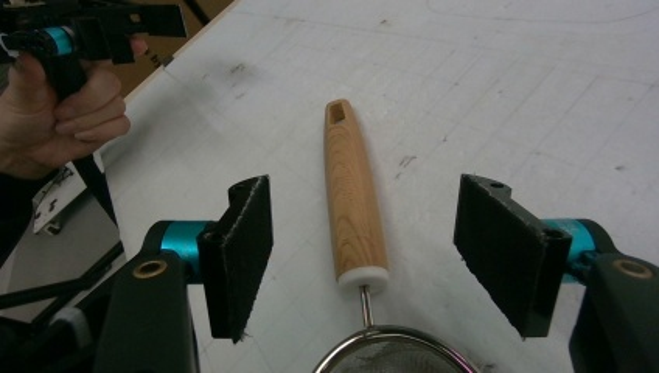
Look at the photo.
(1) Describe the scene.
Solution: A mesh strainer with a wooden handle lies on a scuffed white surface, partly cut off by the bottom of the view. Two black gripper jaws with teal parts sit open on either side of it. At the upper left, a person's hand holds a black device with a teal part.
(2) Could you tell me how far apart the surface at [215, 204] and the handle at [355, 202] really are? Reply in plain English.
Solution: Roughly 116 millimetres in a straight line.
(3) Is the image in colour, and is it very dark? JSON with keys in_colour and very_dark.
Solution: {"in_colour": true, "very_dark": false}
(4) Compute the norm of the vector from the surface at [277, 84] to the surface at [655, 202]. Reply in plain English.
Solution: I get 246 millimetres.
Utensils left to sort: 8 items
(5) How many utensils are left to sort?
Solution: 8 items
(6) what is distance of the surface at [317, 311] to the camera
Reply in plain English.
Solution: Roughly 146 millimetres from the viewpoint.
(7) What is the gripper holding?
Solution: The gripper isn't holding anything; its jaws are open.
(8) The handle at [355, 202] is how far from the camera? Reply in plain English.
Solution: It's roughly 149 millimetres from the lens.
